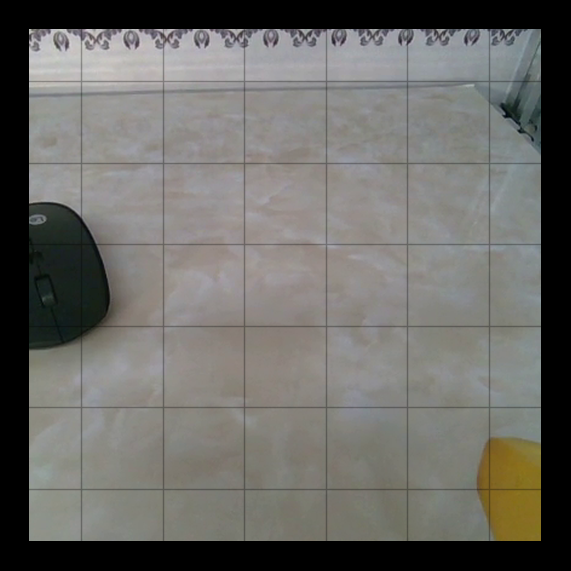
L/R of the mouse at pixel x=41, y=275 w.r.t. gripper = left
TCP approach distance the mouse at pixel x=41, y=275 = 0.13 m
